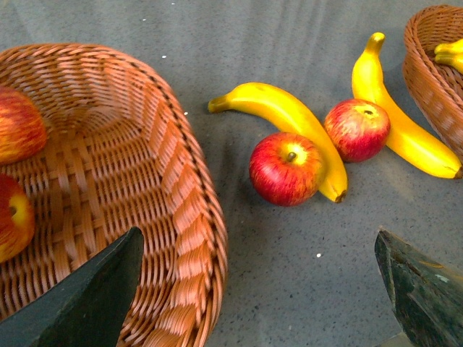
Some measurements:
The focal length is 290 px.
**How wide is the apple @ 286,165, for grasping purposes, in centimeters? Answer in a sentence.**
The span of the apple @ 286,165 from edge to edge is 6.8 cm.

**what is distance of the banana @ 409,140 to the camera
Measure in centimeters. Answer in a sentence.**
The camera sees the banana @ 409,140 at a depth of 33.3 cm.

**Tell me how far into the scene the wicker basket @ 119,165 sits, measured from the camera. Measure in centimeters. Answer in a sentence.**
The camera sees the wicker basket @ 119,165 at a depth of 28.5 cm.

